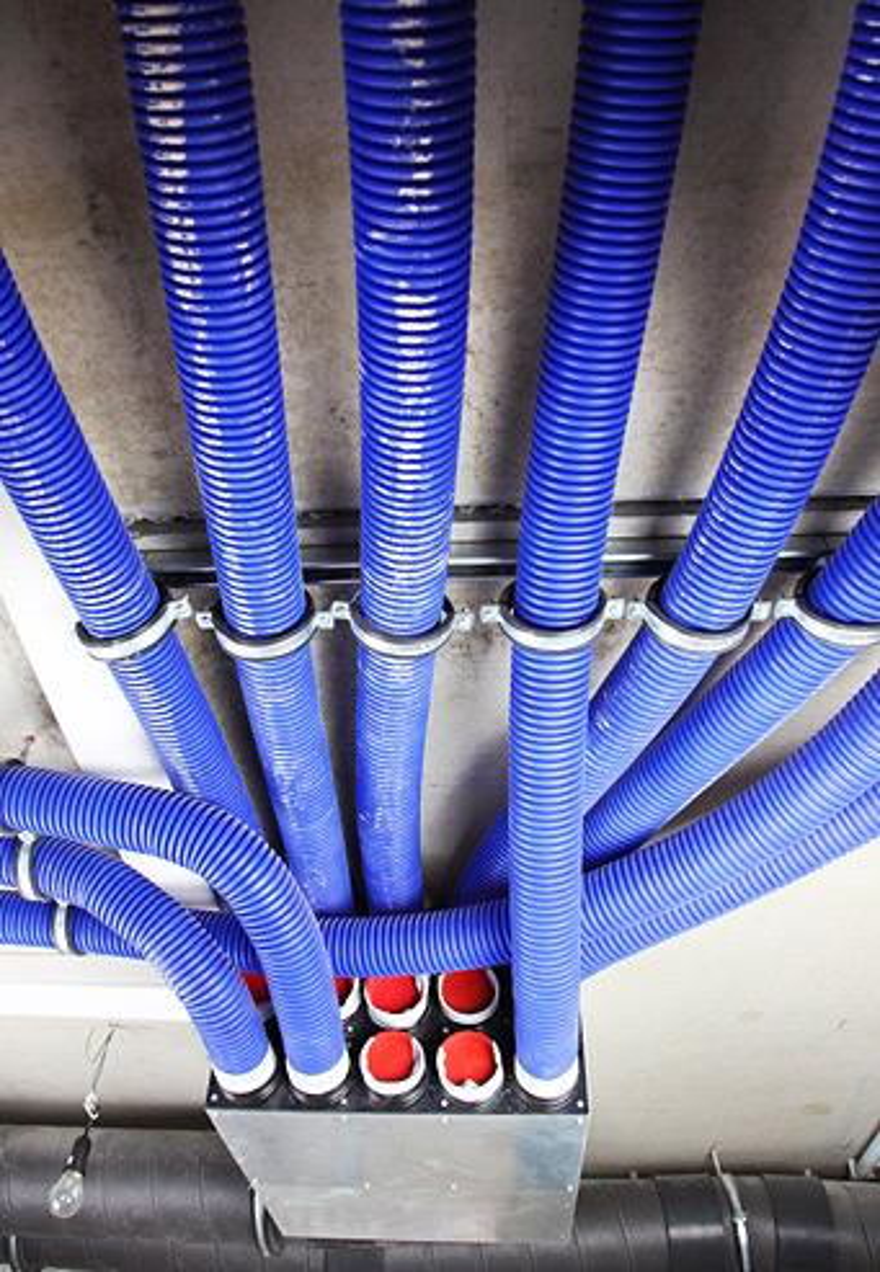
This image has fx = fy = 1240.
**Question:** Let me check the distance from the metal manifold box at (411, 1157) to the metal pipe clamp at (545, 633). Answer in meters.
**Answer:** 0.804 meters or so.

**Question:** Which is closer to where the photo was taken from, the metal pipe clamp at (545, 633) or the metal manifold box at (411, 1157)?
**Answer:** The metal pipe clamp, it seems.

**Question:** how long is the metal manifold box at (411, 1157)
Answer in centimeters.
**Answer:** That's around 42.6 centimeters.

